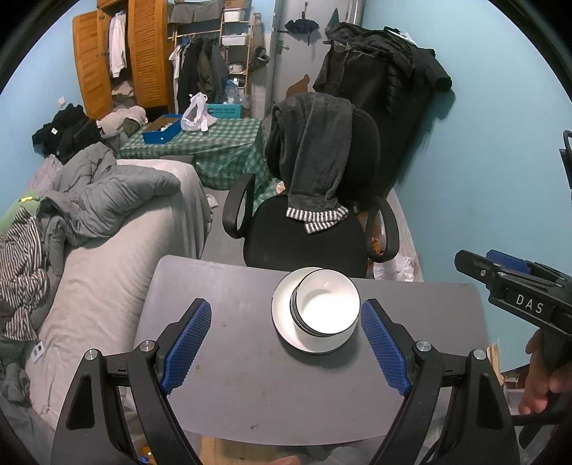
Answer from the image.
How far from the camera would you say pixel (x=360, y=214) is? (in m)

1.096 m

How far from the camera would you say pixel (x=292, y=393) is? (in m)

0.339 m

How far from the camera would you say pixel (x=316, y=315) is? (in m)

0.327 m

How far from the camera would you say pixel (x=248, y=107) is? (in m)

1.800 m

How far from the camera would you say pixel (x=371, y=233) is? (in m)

0.843 m

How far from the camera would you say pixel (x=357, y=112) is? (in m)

0.678 m

